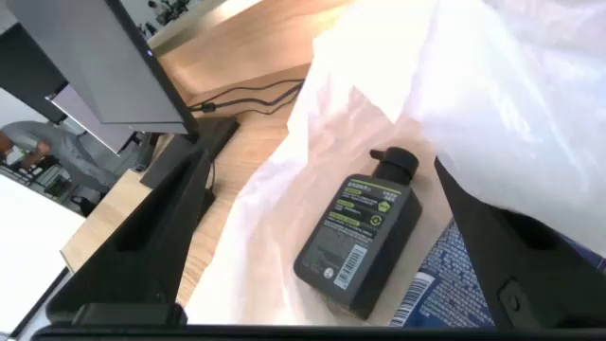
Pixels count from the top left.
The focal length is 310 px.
The estimated width of the dark bottle @ (365, 232) is 7 centimetres.
The dark bottle @ (365, 232) has a depth from the camera of 24 centimetres.
